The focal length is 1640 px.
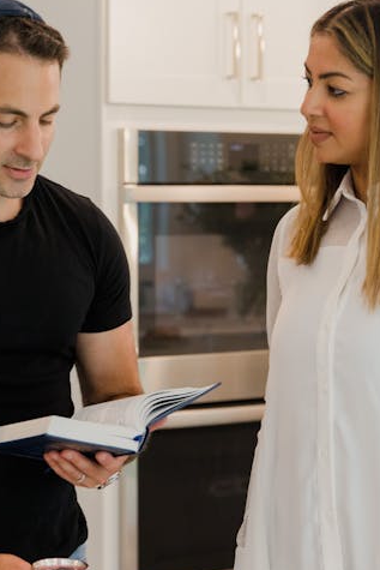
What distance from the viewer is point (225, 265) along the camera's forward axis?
12.6ft

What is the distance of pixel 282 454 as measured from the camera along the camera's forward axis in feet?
6.85

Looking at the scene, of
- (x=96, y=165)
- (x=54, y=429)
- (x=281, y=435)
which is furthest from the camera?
(x=96, y=165)

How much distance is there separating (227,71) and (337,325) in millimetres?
1877

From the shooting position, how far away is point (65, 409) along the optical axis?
2.23 m

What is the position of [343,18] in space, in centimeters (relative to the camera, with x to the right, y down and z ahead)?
(20, -35, 215)

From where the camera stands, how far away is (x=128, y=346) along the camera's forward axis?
231cm

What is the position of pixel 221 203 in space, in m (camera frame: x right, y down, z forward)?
(0.07, -0.19, 3.82)

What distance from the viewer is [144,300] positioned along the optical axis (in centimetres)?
370

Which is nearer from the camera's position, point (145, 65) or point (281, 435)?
point (281, 435)

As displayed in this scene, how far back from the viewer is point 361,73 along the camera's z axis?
212 cm

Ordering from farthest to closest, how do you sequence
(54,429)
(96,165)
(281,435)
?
(96,165), (281,435), (54,429)

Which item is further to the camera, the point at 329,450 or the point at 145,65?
the point at 145,65

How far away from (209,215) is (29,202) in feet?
5.28

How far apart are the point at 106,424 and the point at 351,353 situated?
0.32 meters

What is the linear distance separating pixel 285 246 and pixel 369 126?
0.72ft

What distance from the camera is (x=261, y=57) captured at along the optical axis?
3.89 meters

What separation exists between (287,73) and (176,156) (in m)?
0.41

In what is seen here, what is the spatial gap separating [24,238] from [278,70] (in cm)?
189

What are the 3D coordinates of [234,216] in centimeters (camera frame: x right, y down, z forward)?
(10, -16, 385)

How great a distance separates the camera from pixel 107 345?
7.51 ft

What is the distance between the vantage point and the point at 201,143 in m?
3.78

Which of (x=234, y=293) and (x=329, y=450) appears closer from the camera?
(x=329, y=450)
